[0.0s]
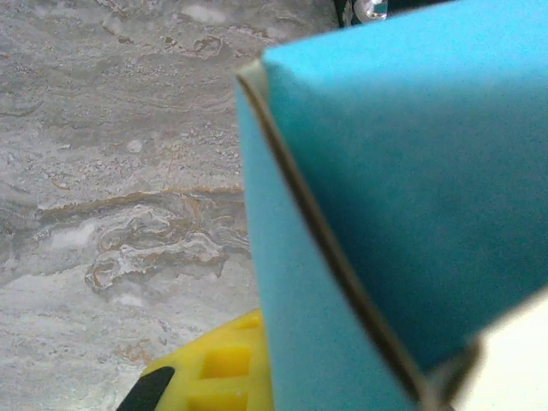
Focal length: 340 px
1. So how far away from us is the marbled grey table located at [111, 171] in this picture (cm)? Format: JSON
{"value_cm": 25.3}
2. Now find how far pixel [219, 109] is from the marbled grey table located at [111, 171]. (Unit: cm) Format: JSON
{"value_cm": 9.4}
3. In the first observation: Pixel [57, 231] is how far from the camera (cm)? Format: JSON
{"value_cm": 25.1}
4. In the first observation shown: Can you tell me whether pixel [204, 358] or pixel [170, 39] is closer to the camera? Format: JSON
{"value": "pixel [204, 358]"}
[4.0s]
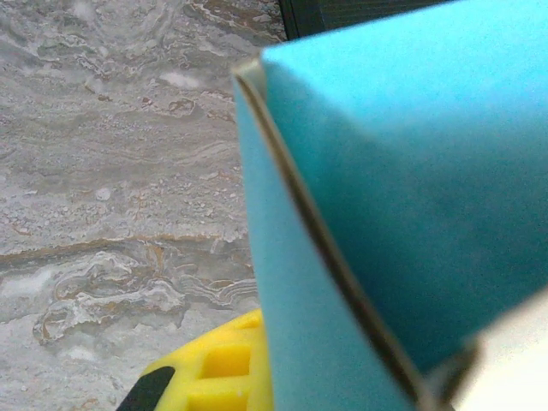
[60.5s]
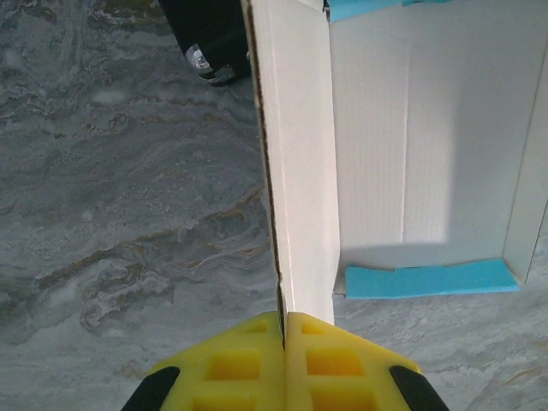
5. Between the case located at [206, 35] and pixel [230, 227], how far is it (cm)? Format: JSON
{"value_cm": 15.4}
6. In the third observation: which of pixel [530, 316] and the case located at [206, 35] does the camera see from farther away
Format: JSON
{"value": "pixel [530, 316]"}
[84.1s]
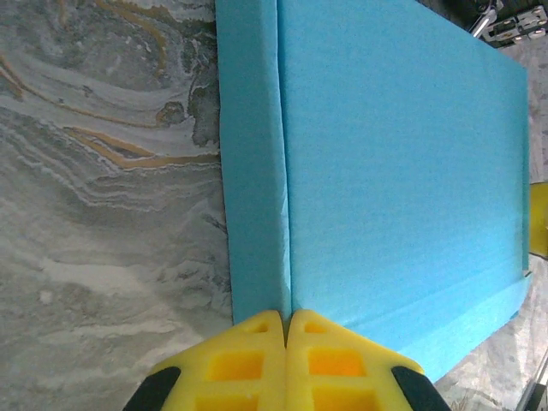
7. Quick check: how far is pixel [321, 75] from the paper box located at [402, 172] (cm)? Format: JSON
{"value_cm": 5.0}
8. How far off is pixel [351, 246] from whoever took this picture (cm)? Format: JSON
{"value_cm": 10.6}
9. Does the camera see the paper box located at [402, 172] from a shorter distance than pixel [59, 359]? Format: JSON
{"value": false}
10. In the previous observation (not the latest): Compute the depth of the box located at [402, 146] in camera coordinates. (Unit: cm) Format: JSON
{"value_cm": 23.4}
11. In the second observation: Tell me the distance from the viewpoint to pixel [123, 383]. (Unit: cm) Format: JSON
{"value_cm": 23.1}
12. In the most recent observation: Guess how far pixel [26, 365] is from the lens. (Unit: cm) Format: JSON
{"value_cm": 7.3}
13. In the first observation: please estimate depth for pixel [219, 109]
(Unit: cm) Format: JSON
{"value_cm": 25.5}
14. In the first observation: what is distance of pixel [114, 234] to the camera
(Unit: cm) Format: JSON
{"value_cm": 25.1}
